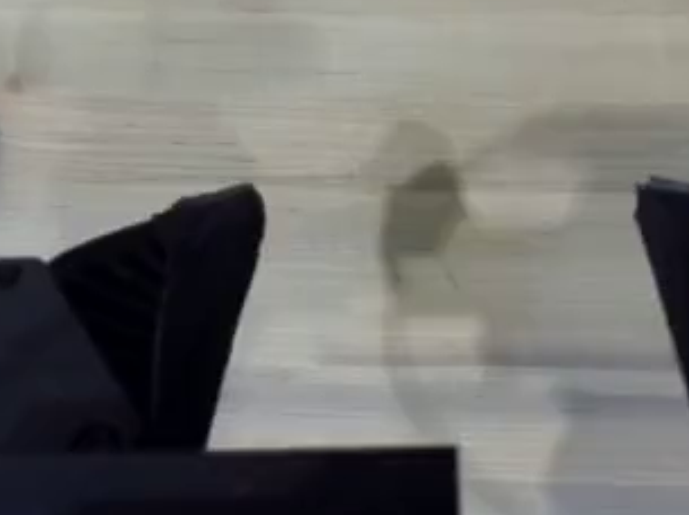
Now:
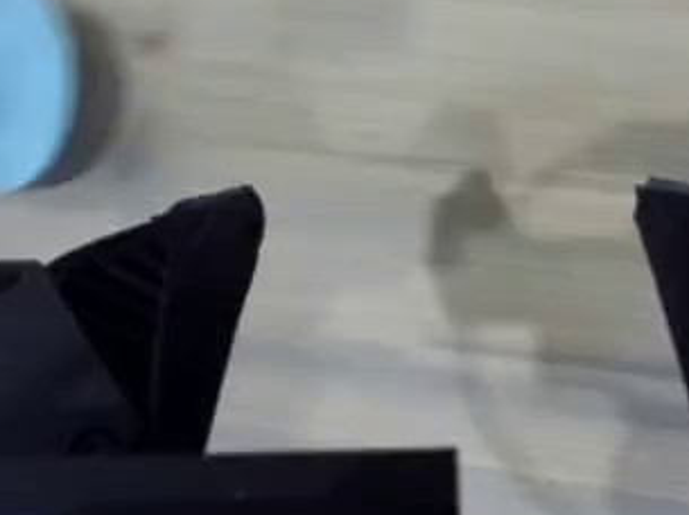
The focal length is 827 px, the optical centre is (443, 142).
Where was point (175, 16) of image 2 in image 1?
[45, 54]
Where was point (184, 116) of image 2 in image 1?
[64, 155]
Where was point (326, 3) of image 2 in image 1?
[201, 28]
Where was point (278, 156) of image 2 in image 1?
[167, 187]
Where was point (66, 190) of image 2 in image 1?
out of view
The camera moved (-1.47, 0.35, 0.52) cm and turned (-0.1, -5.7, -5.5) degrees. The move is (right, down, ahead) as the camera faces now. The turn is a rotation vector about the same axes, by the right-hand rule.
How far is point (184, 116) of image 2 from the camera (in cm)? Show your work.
Same point in image 1: (64, 155)
Lens distortion: small
With the camera's turn undone = (64, 155) rotated by (0.1, 5.7, 5.5) degrees = (160, 122)
Shift in x = 160 - 184 = -24 px
Pixels from centre = 160 - 443 = -283 px
Depth = (focal length * move right - pixels from centre * move ahead) / shift = (827 * (-1.47) - (-283) * 0.52) / (-24) = (-1215.69 - (-147.16)) / (-24) = -1068.53 / (-24) = 44.5 cm
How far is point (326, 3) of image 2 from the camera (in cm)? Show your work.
Same point in image 1: (201, 28)
Lens distortion: small
With the camera's turn undone = (201, 28) rotated by (0.1, 5.7, 5.5) degrees = (300, 11)
Shift in x = 300 - 326 = -26 px
Pixels from centre = 300 - 443 = -143 px
Depth = (focal length * move right - pixels from centre * move ahead) / shift = (827 * (-1.47) - (-143) * 0.52) / (-26) = (-1215.69 - (-74.36)) / (-26) = -1141.33 / (-26) = 43.9 cm
